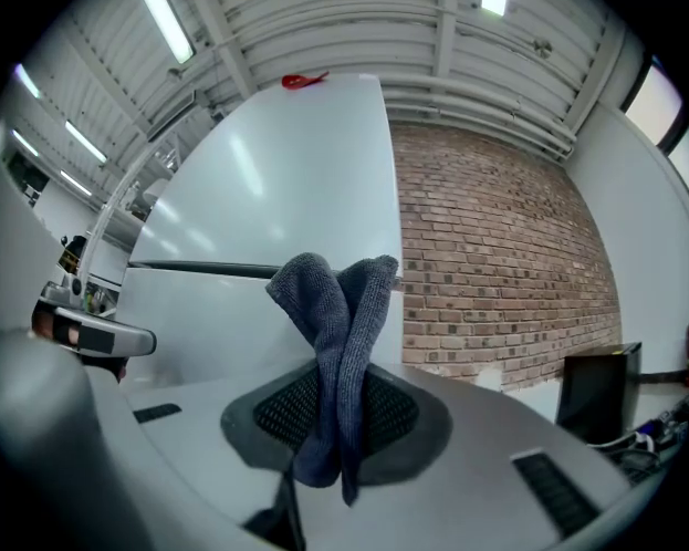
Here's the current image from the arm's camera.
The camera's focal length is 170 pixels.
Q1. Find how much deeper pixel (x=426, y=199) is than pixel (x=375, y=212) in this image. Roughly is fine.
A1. Approx. 72 centimetres

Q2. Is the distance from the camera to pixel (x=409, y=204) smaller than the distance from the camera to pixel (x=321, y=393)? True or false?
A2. False

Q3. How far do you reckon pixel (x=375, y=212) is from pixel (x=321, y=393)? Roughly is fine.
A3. Approx. 16 centimetres

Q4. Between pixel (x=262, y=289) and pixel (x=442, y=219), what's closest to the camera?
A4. Pixel (x=262, y=289)

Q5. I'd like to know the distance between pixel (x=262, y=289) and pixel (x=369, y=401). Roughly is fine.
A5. Approx. 13 centimetres

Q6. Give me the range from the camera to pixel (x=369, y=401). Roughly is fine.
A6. Approx. 8 centimetres

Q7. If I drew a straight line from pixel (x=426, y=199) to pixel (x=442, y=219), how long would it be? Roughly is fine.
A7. Approx. 16 centimetres

